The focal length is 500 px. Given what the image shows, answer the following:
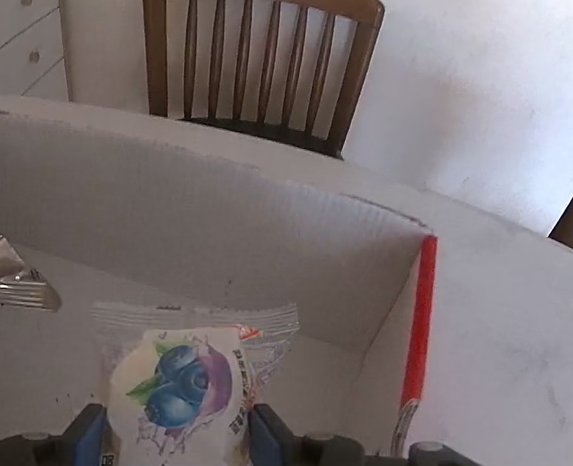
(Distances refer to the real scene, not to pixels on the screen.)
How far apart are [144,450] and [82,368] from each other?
16.4 centimetres

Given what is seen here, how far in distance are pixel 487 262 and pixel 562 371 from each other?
0.110 m

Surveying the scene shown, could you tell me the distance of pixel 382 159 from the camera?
1170mm

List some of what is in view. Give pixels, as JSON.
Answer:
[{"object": "clear blueberry cake packet", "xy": [185, 397]}]

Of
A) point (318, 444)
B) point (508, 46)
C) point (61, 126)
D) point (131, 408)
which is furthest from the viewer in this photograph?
point (508, 46)

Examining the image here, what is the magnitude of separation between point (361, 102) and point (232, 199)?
0.898 meters

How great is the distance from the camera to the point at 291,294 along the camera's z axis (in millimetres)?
285

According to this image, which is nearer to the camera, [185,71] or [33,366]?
[33,366]

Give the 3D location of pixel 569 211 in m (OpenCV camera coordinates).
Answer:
(1.286, -0.136, 1.988)

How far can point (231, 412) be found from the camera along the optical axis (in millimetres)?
128

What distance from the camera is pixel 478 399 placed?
0.991 ft

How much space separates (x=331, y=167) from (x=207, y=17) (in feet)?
2.089

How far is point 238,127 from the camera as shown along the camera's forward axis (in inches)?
41.49

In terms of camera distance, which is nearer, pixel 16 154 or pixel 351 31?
pixel 16 154

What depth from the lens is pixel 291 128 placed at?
1086 millimetres

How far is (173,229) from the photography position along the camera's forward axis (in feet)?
0.897

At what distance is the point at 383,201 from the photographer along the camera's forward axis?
0.422 metres

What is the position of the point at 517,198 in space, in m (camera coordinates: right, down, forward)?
(0.590, -0.101, 1.166)
